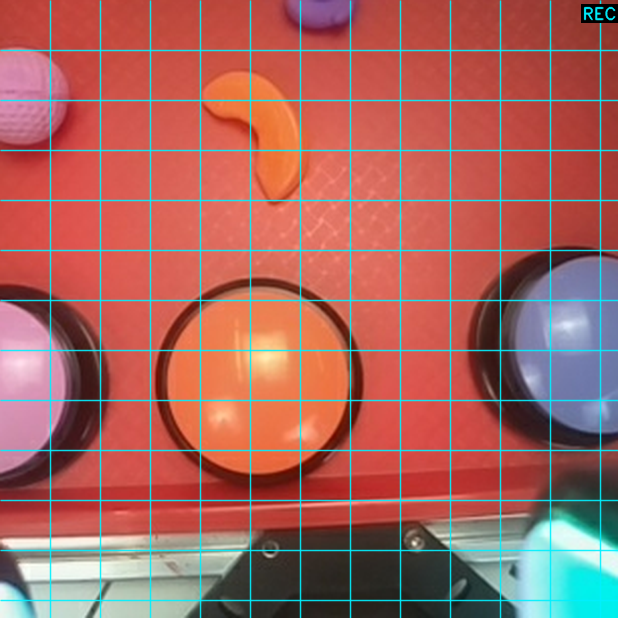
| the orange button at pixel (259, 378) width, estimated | 8 cm. |
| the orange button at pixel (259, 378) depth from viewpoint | 26 cm. |
